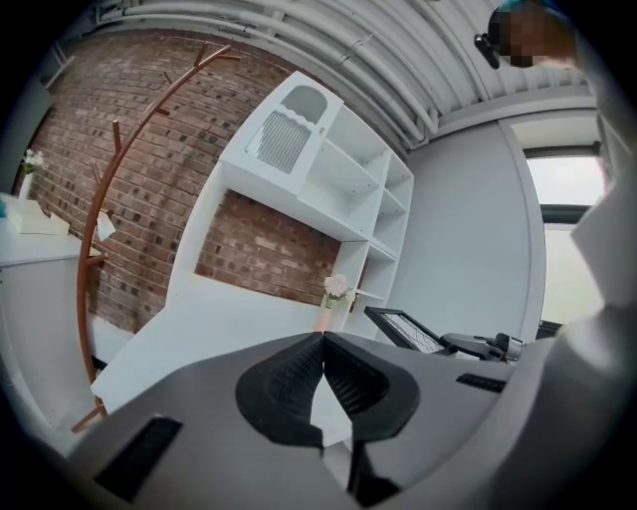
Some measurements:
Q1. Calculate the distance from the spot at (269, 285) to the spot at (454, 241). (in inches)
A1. 49.7 in

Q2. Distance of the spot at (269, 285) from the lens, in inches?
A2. 32.1 in

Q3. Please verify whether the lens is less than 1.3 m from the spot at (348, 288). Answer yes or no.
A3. yes

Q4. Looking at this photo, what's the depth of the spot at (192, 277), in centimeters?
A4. 55.3 cm

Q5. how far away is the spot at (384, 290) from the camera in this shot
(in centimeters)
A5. 85.4 cm

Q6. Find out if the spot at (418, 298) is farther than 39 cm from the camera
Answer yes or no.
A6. yes

